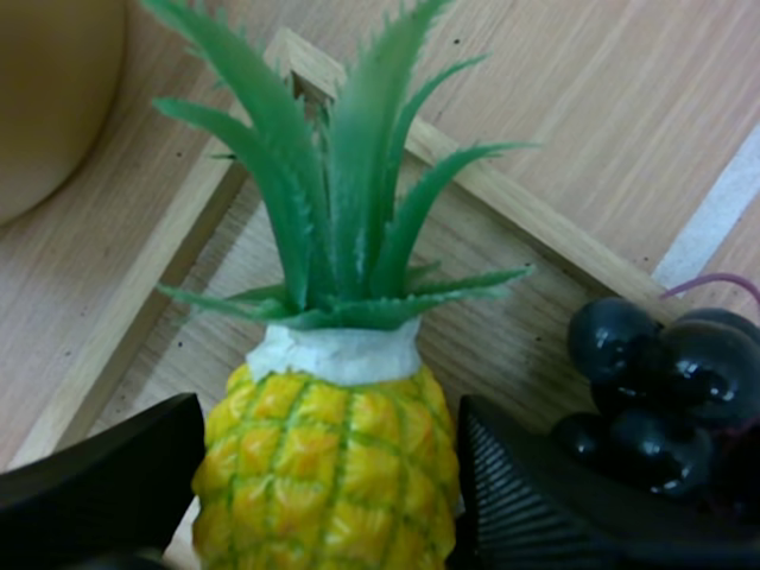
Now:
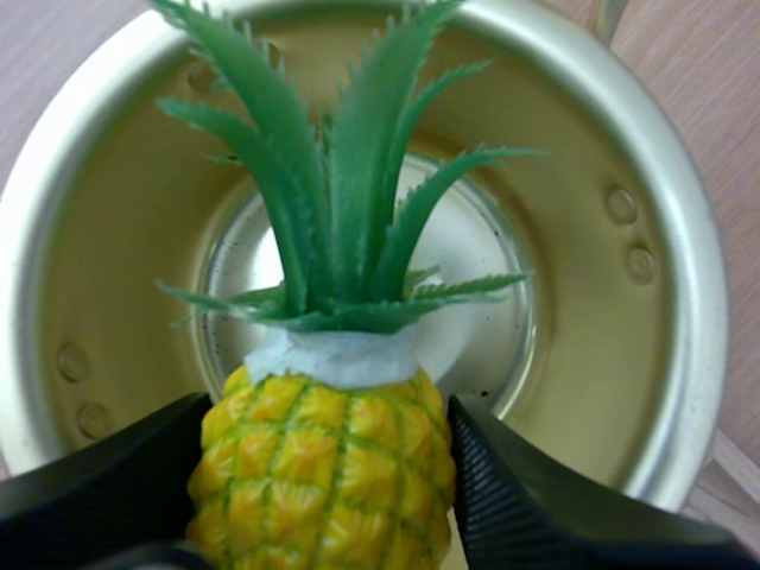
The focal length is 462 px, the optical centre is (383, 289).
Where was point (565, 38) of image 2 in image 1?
out of view
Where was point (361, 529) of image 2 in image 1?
moved
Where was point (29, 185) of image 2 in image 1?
out of view
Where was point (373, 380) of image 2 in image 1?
moved
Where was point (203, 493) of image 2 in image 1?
on the gripper
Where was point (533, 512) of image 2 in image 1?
on the gripper
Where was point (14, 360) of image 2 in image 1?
out of view
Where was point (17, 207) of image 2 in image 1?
out of view
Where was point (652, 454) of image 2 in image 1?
out of view
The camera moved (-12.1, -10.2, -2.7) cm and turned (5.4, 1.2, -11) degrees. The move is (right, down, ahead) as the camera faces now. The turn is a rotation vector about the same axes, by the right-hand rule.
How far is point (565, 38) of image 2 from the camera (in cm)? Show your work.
In image 1: out of view, so can't triangulate
Depth by eye ~ 9.7 cm
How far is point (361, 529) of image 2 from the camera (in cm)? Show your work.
In image 1: it moved, so can't triangulate
Depth by eye ~ 7.8 cm
